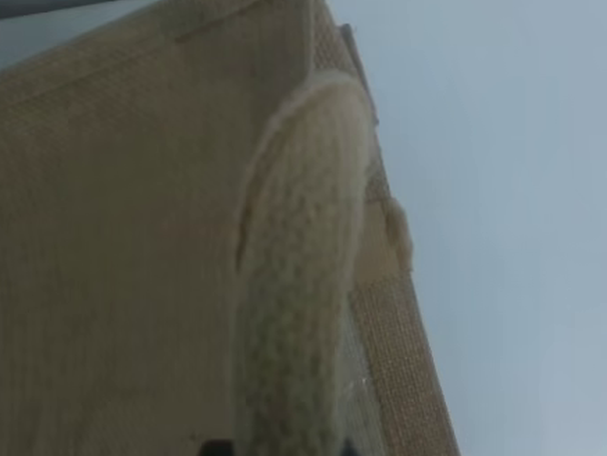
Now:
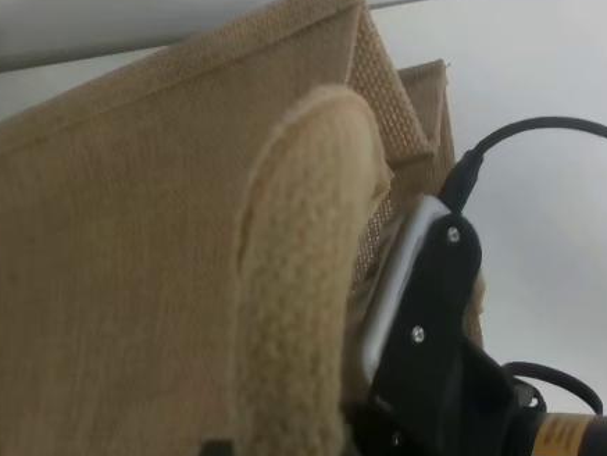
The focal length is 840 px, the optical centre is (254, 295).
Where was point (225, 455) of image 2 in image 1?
on the gripper
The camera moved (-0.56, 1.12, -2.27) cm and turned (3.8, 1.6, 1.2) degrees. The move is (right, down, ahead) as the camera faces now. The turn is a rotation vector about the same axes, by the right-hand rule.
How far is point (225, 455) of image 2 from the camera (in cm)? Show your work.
Same point in image 1: it moves with the camera, so can't triangulate
Estimated depth ≈ 11.2 cm
